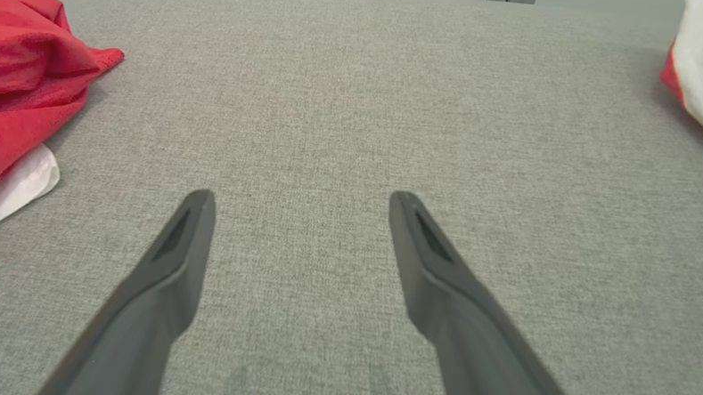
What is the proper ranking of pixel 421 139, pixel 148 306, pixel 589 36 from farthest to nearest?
pixel 589 36 > pixel 421 139 > pixel 148 306

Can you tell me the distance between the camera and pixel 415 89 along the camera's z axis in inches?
10.52

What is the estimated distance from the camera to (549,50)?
323 mm

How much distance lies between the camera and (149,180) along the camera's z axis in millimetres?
197

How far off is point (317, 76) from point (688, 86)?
0.209 meters

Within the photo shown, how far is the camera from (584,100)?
0.275 m

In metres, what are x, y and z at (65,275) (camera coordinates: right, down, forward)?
(-0.114, 0.032, 0.160)

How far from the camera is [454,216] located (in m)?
0.202

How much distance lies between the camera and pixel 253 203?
0.194 meters

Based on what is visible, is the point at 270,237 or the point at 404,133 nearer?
the point at 270,237

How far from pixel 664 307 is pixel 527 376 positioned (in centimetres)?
15.2

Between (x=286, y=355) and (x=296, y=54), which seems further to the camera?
(x=296, y=54)

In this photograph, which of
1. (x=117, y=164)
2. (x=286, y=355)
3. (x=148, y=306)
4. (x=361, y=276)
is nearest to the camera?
(x=148, y=306)

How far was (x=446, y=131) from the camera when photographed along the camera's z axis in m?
0.241

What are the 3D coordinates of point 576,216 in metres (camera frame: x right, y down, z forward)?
(0.100, 0.008, 0.210)

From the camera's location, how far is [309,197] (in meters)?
0.199

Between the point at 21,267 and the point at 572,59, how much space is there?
347mm

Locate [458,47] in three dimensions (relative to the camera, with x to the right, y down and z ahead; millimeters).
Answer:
(74, -105, 312)

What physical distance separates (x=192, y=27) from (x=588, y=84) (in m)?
0.273

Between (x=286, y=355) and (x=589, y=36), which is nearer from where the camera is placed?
(x=286, y=355)

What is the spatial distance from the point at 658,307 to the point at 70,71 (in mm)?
294

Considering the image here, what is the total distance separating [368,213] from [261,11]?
226 millimetres

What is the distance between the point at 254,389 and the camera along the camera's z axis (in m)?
0.145
